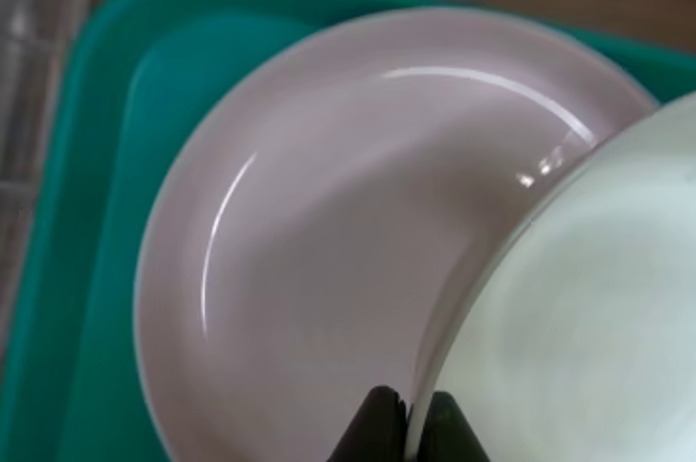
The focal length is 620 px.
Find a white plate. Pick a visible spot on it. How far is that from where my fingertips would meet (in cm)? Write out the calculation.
Where the fingertips would meet: pixel (405, 418), depth ≈ 9.5 cm
White plate: pixel (368, 161), depth ≈ 20.6 cm
Ahead = object depth − fingertip depth = 20.6 − 9.5 = 11.1 cm
Right of the fingertips ≈ -1.3 cm
Down from the fingertips ≈ -4.7 cm
Distance = √(ahead² + right² + down²) = √(11.1² + (-1.3)² + (-4.7)²) = 12.1 cm
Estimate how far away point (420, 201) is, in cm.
20.8
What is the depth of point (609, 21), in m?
0.220
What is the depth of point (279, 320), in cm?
20.5
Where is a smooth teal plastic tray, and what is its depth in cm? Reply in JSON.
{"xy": [196, 21], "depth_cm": 20.5}
